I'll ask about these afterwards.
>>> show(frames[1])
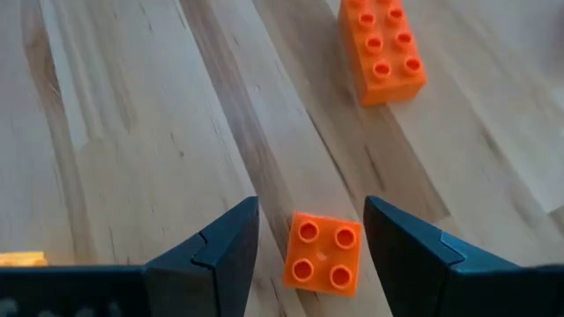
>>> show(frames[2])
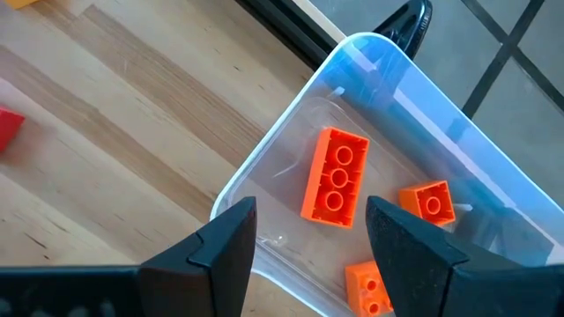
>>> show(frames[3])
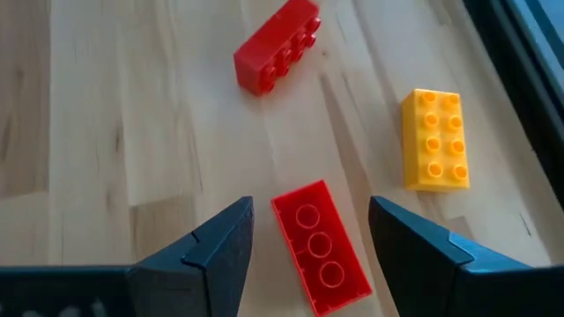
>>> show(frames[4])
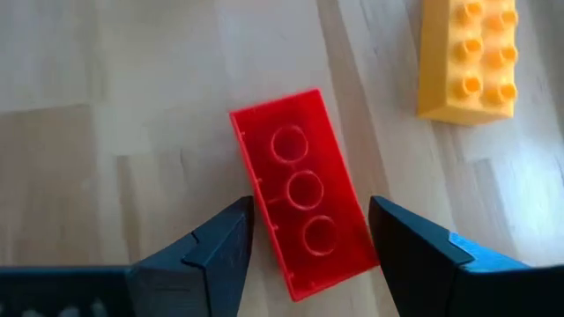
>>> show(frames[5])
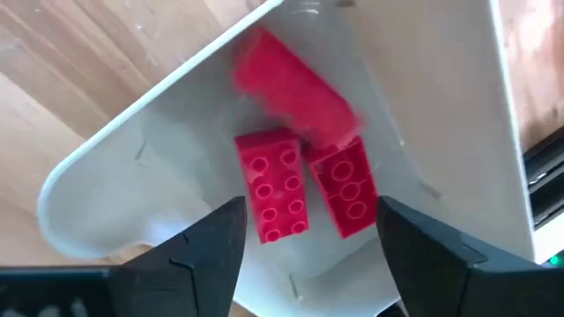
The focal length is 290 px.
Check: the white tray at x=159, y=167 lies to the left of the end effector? Yes
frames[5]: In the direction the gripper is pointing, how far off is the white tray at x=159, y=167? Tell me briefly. 5.3 cm forward.
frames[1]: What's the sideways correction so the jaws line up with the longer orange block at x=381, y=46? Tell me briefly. Something like 3.8 cm right.
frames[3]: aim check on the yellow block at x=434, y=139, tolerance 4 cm No
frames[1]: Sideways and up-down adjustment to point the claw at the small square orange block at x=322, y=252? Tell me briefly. Approximately 0.5 cm right and 2.6 cm down.
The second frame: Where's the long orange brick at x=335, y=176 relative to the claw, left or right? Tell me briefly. Right, that's it.
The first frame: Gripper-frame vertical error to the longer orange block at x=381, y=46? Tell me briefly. Looks like 5.9 cm up.
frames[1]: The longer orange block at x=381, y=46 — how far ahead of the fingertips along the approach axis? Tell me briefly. 6.4 cm more.
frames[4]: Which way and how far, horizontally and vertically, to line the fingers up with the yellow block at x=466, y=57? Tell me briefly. Needs 6.1 cm right and 5.4 cm up to point at the yellow block at x=466, y=57.
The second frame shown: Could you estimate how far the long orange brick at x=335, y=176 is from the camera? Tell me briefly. 20.3 cm or so.
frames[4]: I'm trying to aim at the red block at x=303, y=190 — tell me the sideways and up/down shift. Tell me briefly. 0.5 cm left and 1.2 cm up to line up with the red block at x=303, y=190.
